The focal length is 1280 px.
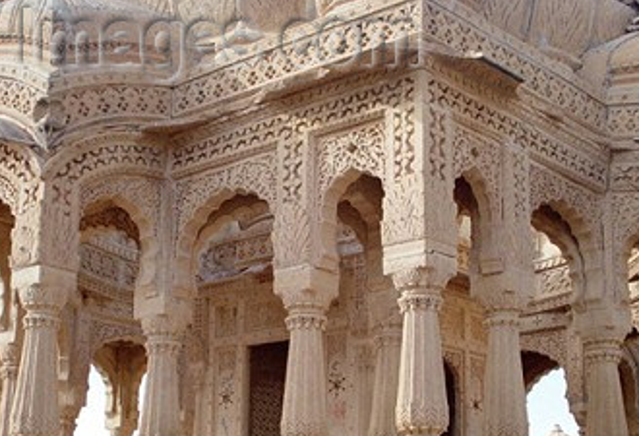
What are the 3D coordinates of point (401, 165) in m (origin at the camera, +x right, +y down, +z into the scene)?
(0.65, -0.41, 10.10)

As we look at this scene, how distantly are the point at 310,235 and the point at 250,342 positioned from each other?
4.75 m

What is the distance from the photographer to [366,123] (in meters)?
10.6

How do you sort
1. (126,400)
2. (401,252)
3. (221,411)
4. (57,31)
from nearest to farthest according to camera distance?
(401,252) → (57,31) → (221,411) → (126,400)

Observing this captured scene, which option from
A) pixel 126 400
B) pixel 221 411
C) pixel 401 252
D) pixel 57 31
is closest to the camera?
pixel 401 252

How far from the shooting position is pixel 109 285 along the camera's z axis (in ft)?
54.9

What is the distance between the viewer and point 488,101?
10833 mm

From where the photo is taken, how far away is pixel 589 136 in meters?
12.1

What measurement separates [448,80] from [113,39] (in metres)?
3.47

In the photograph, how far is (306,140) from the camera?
36.0ft

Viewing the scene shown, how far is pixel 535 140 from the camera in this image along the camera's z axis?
37.7ft

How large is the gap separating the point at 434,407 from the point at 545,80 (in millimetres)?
3548

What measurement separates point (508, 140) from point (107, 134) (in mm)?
3598

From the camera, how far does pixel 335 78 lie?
34.8 feet

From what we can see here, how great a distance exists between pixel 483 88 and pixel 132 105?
3.32 metres

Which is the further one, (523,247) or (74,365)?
(74,365)

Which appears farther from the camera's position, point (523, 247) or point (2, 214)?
point (2, 214)

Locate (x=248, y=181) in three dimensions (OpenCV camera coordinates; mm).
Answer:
(-625, -324, 11441)

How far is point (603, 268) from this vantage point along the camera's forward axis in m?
12.2

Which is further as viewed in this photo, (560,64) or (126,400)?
(126,400)

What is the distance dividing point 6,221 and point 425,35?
5.75 metres

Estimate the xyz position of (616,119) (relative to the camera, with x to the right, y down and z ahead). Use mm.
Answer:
(2884, -957, 12460)

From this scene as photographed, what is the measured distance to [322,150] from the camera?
10.9 m
